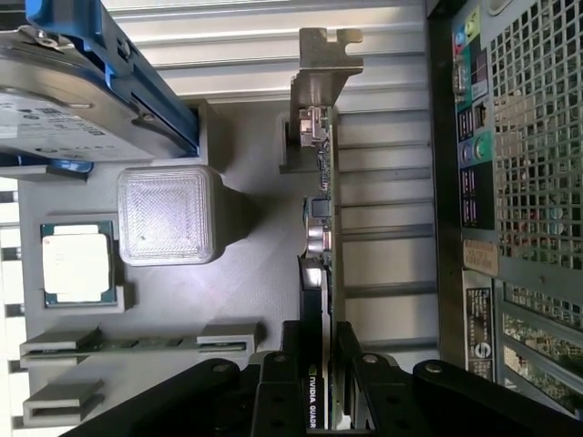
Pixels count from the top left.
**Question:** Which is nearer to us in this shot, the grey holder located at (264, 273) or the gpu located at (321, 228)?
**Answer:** gpu

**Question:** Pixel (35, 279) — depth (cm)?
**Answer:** 24.0

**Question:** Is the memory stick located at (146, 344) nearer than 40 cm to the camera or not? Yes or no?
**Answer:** Yes

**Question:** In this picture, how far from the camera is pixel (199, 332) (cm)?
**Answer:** 24.4

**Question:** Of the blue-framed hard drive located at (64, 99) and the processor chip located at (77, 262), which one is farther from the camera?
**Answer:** processor chip

